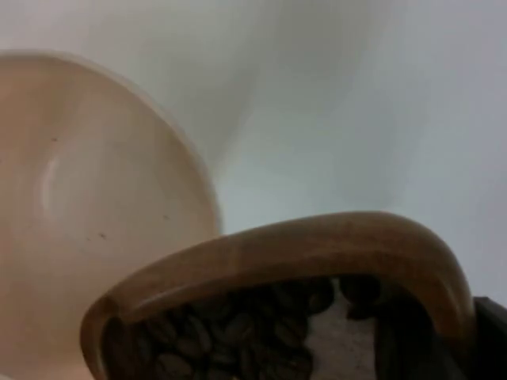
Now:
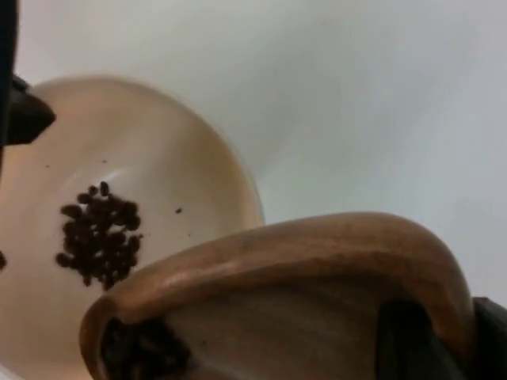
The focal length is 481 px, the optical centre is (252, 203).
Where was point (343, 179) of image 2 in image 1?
[348, 90]
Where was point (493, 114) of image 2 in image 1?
out of view
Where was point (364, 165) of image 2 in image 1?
[370, 68]
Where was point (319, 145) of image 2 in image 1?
[312, 59]
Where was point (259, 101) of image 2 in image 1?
[232, 28]
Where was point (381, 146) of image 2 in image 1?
[385, 39]
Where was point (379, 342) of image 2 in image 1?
on the gripper
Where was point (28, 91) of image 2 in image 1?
out of view
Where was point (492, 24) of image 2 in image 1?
out of view
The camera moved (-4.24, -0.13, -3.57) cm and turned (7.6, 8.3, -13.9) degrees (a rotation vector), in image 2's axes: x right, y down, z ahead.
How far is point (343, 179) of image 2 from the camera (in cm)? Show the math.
Same point in image 1: (348, 90)
Lens distortion: small
With the camera's turn undone = (348, 90) rotated by (-7.6, -8.3, 13.9) degrees = (292, 174)
Parallax in x = 292 - 343 = -51 px
Pixels from centre = 292 - 252 = 40 px
Depth = (focal length * move right - pixels from centre * move ahead) / parallax = (481 * (-4.24) - 40 * (-3.57)) / (-51) = (-2039.44 - (-142.8)) / (-51) = -1896.64 / (-51) = 37.2 cm
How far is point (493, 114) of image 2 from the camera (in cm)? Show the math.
Same point in image 1: out of view, so can't triangulate
Depth by eye ~ 38.4 cm
